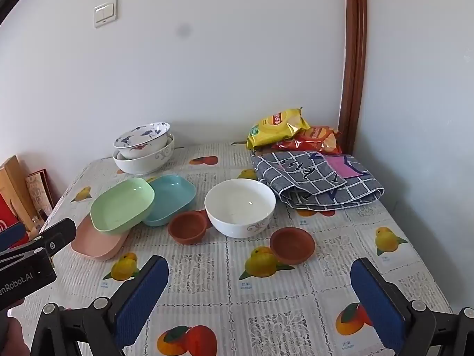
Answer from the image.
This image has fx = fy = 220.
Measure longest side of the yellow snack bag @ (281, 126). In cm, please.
16.6 cm.

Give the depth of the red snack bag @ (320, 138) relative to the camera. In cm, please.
56.3 cm.

